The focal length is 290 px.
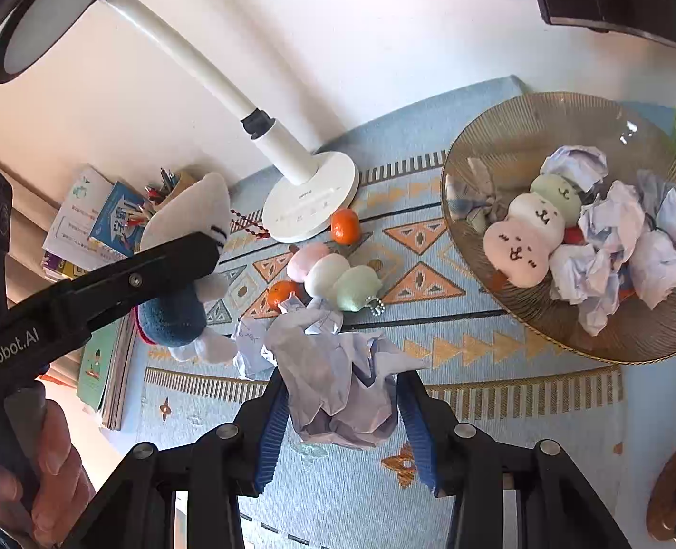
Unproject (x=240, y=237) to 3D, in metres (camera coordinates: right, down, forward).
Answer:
(-0.164, -0.064, 0.472)

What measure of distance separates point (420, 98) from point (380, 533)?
1.655 feet

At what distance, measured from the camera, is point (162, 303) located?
0.344 ft

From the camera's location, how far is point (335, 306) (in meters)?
0.278

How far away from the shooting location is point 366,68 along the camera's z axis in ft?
1.038

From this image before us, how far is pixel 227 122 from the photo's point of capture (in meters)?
0.408

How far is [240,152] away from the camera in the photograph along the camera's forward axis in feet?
1.539

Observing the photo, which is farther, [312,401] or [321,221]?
[321,221]

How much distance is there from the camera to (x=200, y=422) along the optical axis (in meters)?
0.337

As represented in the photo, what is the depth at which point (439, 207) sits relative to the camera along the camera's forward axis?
298 mm

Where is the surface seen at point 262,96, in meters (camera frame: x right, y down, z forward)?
(-0.111, -0.264, 0.364)

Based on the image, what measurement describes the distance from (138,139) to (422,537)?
0.710m

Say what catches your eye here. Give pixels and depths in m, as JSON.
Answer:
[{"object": "crumpled paper ball", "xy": [339, 381], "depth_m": 0.094}, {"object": "dango plush", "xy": [524, 244], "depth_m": 0.175}]

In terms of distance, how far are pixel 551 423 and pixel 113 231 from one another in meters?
0.760

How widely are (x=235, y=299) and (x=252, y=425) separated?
351 mm

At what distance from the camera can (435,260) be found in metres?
0.274

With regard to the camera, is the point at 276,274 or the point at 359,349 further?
the point at 276,274

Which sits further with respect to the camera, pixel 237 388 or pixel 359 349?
pixel 237 388
